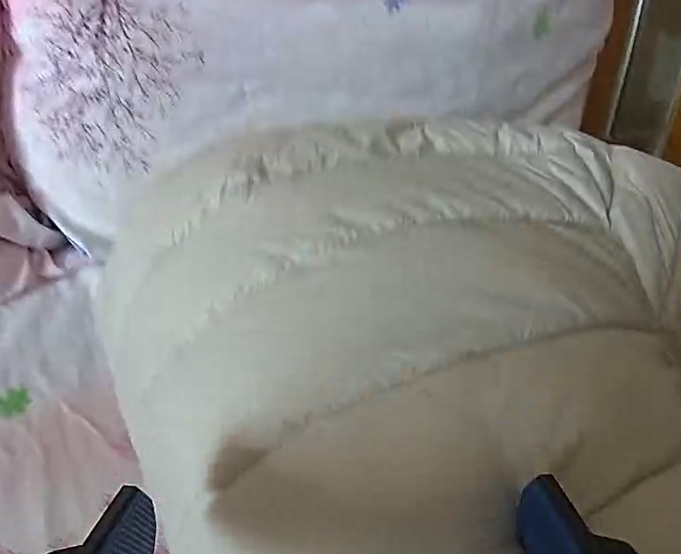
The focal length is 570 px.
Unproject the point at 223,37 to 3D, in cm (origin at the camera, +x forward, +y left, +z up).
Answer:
(33.1, 7.2, 15.1)

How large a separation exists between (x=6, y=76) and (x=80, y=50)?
6.4 centimetres

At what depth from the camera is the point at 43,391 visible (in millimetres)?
255

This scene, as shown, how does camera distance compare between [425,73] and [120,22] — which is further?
[425,73]

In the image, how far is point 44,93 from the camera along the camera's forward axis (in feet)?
1.045

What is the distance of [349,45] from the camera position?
1.176 feet

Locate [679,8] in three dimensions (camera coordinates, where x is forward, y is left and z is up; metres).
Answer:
(1.305, -0.966, 0.803)

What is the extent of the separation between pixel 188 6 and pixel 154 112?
2.79 inches

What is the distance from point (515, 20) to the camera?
393 mm

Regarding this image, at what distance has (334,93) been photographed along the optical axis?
37.4 cm

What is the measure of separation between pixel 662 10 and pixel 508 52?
4.253ft

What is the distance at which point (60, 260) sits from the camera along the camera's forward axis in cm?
36.7

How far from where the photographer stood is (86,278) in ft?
1.145

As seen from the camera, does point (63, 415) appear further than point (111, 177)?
No

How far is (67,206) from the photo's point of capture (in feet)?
1.162

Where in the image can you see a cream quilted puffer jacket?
(434,330)

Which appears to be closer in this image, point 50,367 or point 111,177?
point 50,367

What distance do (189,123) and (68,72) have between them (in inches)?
3.44
